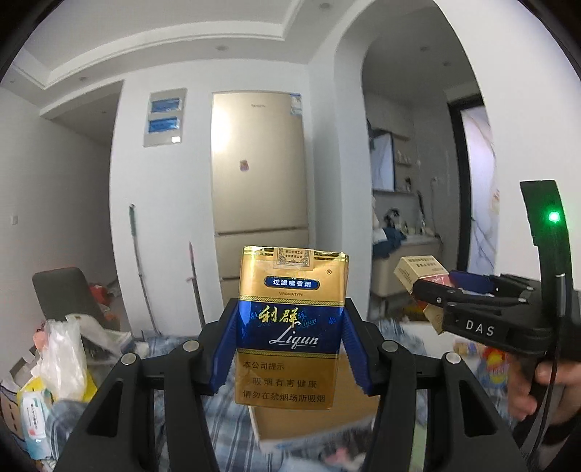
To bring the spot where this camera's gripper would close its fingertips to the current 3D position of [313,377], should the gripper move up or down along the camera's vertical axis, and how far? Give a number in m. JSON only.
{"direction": "down", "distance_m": 0.031}

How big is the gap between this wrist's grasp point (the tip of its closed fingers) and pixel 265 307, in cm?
3.1

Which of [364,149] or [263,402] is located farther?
[364,149]

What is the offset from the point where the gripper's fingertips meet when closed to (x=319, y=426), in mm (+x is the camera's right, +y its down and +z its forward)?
(47, 258, 138)

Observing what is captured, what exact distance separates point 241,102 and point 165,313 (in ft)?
5.458

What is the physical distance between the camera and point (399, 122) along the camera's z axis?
192.1 centimetres

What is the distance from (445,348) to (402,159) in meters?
2.011

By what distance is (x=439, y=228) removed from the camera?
1869mm

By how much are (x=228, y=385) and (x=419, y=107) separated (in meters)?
2.772

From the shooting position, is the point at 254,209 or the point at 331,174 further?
the point at 331,174

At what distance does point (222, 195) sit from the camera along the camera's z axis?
1.123m

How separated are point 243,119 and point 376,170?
150.8cm

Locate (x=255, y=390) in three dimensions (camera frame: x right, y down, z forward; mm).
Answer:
(-18, 73, 94)

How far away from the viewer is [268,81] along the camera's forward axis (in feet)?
5.037

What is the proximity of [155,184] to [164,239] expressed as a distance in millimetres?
434

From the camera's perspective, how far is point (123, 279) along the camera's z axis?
1.451 m

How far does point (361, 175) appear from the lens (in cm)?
140.5

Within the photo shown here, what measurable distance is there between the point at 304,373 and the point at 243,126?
1250 millimetres

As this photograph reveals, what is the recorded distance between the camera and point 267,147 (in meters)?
1.142

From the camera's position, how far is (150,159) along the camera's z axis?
1.393 m

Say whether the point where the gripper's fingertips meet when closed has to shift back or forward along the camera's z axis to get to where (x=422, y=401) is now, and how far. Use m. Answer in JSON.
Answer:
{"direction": "forward", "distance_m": 0.159}

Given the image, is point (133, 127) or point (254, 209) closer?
point (254, 209)

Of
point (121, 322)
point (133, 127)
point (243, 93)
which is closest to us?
point (243, 93)

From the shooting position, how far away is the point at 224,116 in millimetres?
1050

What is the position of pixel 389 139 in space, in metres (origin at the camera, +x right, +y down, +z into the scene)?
(1.001, -1.060, 1.916)

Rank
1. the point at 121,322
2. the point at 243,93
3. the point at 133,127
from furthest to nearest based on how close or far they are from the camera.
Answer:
the point at 121,322 > the point at 133,127 > the point at 243,93

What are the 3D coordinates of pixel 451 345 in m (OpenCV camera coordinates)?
(0.433, 0.269, 0.440)
